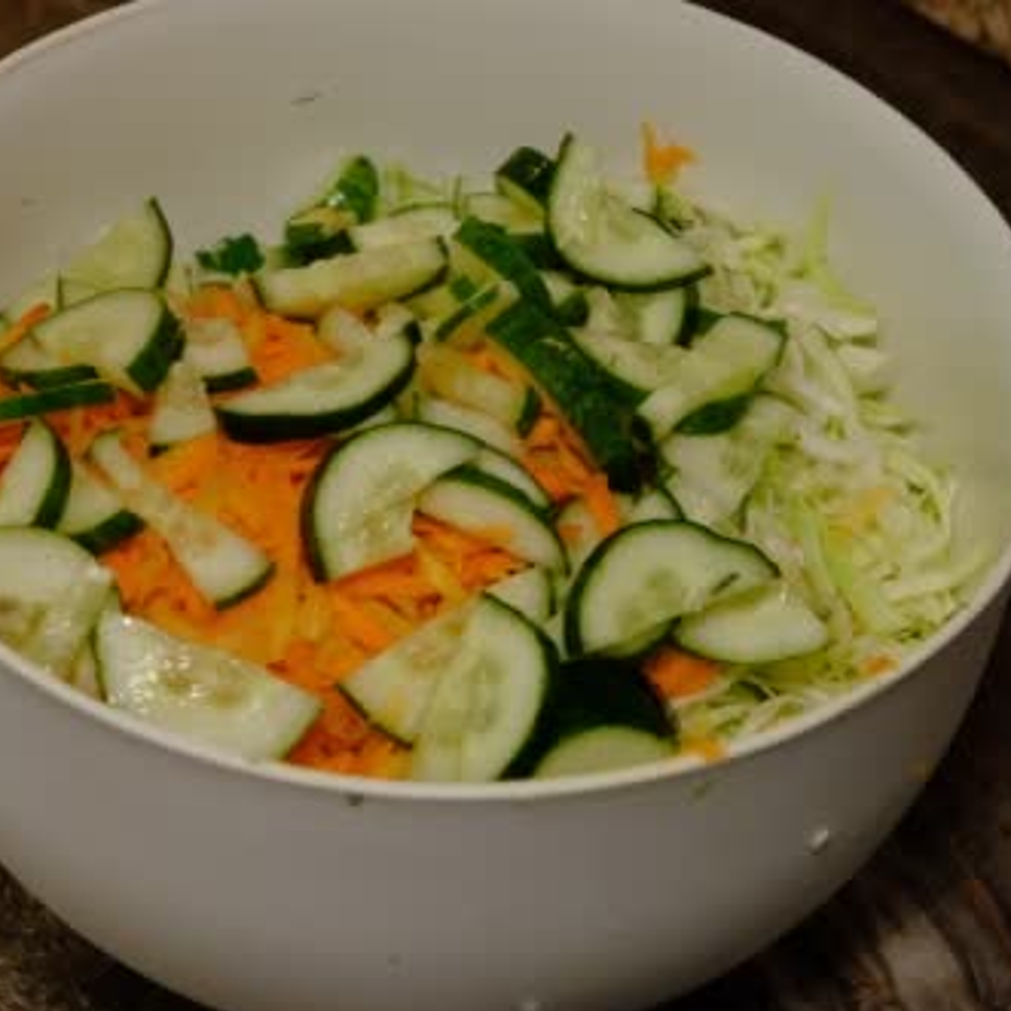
For this image, determine the depth of the salad near x=429, y=478.
Answer: 60.6 centimeters
So how long's the cucumber slice with green skin near x=200, y=691?
Answer: 4.3 centimeters
